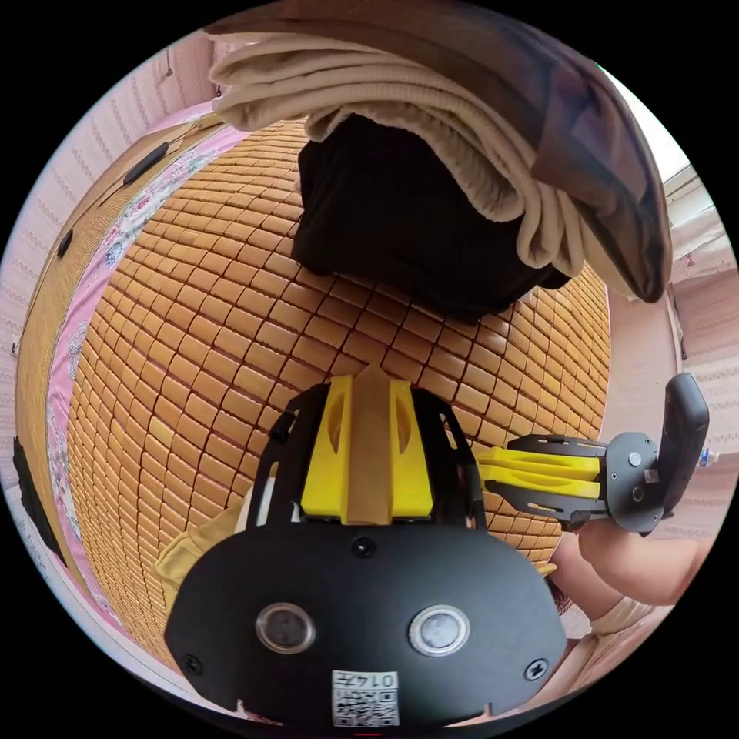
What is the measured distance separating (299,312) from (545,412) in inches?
14.06

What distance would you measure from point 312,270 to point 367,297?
0.070 metres

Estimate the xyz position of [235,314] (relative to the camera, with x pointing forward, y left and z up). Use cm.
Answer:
(21.0, 15.5, 7.0)

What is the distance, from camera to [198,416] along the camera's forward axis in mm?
192

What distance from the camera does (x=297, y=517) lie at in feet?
0.186

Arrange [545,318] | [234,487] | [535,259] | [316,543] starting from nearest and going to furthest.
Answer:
[316,543]
[535,259]
[234,487]
[545,318]

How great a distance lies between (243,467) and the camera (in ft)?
0.639

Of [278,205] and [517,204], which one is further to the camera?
[278,205]

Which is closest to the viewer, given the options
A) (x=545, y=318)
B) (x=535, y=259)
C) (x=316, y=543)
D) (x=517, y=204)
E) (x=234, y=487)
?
(x=316, y=543)

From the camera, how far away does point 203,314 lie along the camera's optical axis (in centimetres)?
20.4

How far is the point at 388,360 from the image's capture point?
231 millimetres

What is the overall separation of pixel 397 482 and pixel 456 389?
0.636 ft

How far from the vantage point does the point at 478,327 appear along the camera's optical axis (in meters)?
0.253

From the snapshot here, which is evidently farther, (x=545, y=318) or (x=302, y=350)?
(x=545, y=318)

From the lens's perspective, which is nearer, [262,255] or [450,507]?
[450,507]

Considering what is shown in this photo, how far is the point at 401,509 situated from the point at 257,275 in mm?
267

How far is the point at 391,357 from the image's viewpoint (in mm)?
232

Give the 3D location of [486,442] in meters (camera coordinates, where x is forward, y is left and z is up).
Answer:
(0.237, -0.138, -0.080)

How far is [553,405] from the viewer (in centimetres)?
26.3

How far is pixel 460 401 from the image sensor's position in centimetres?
23.7

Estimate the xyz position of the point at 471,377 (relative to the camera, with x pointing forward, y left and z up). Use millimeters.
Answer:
(243, -118, -1)

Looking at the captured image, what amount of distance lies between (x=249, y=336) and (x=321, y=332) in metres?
0.080

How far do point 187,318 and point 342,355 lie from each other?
20.0 cm
